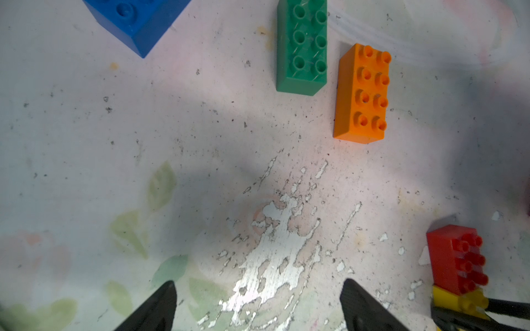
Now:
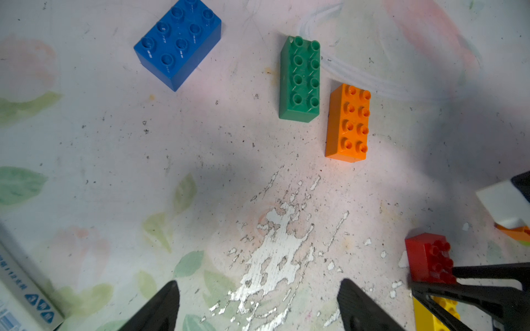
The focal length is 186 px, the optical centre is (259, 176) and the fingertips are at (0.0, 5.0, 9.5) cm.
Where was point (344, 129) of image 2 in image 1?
[357, 101]
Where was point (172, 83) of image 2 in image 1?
[136, 45]
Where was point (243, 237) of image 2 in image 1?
[235, 237]
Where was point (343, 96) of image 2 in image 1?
[356, 60]
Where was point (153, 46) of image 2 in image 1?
out of view
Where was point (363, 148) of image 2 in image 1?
[382, 125]
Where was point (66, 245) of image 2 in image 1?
[13, 254]
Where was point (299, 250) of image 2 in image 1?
[303, 249]
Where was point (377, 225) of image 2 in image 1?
[394, 217]
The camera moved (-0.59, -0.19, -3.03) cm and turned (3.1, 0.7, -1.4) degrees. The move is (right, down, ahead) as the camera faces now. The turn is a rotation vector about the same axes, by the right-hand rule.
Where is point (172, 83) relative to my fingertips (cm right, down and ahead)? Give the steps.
In image 1: (136, 45)
Lens distortion: small
With the camera's turn undone = (136, 45) rotated by (-3.1, -0.7, 1.4) degrees = (140, 56)
Parallax in x = 140 − 172 = -32 px
Pixels from centre = 140 − 259 = -119 px
Depth = (focal length × move right − pixels from centre × move ahead) / parallax = (186 × (-0.59) − (-119) × (-3.03)) / (-32) = (-109.74 − 360.57) / (-32) = -470.31 / (-32) = 14.7 cm
Right of the camera ≈ -6.9 cm
Down from the camera ≈ -6.9 cm
Offset = (right, down, depth) − fingertips = (-6.9, -6.9, 14.7) − (0.0, 5.0, 9.5) = (-6.9, -11.9, 5.2) cm
Is that point where the fingertips would close? no
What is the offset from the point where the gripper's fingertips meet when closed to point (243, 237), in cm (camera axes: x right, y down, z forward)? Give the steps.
In image 1: (235, 237)
Lens distortion: small
With the camera's turn undone = (235, 237) rotated by (-3.1, -0.7, 1.4) degrees = (231, 248)
Parallax in x = 231 − 243 = -12 px
Pixels from centre = 231 − 259 = -28 px
Depth = (focal length × move right − pixels from centre × move ahead) / parallax = (186 × (-0.59) − (-28) × (-3.03)) / (-12) = (-109.74 − 84.84) / (-12) = -194.58 / (-12) = 16.2 cm
Right of the camera ≈ -1.3 cm
Down from the camera ≈ 5.0 cm
Offset = (right, down, depth) − fingertips = (-1.3, 5.0, 16.2) − (0.0, 5.0, 9.5) = (-1.3, 0.0, 6.7) cm
Is that point where the fingertips would close? no
